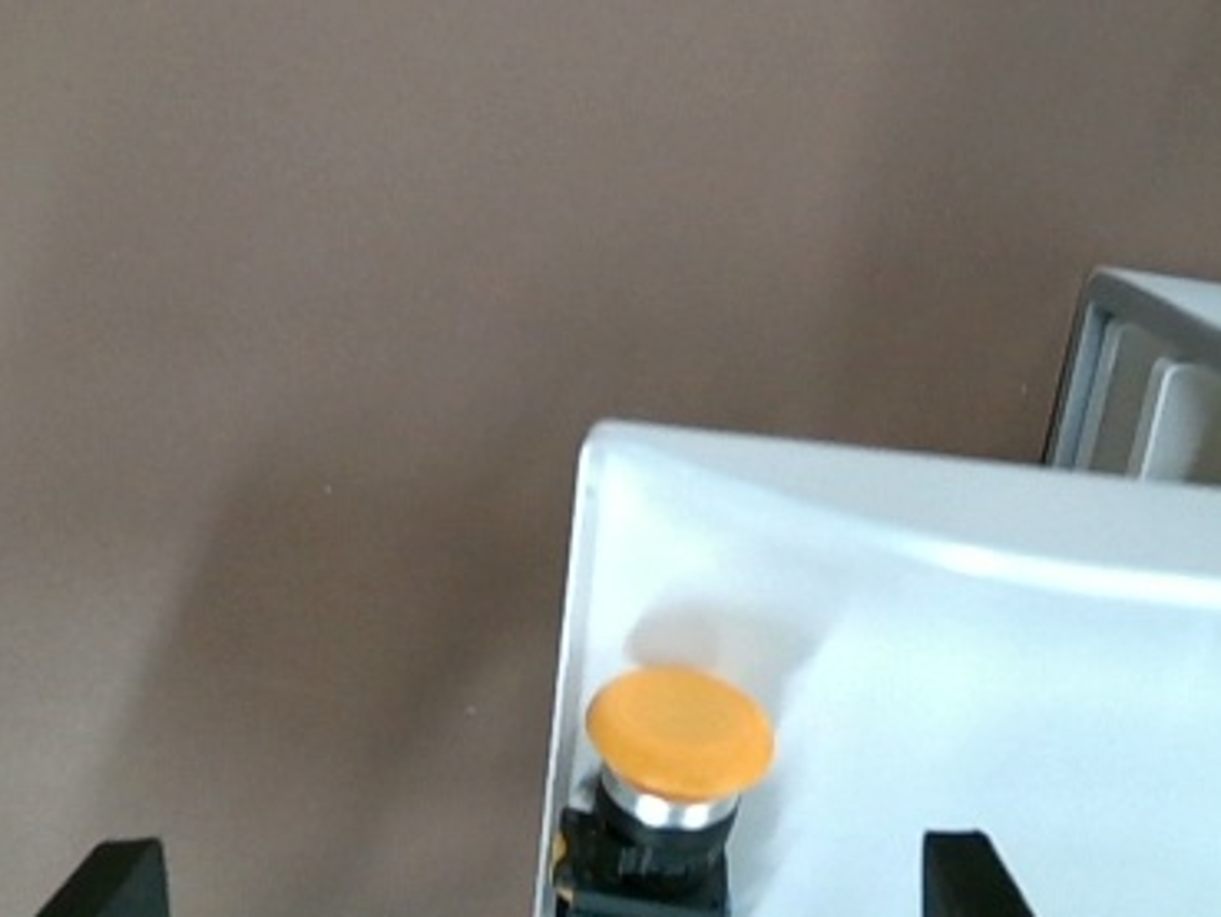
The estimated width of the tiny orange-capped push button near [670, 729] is 3.7 centimetres.
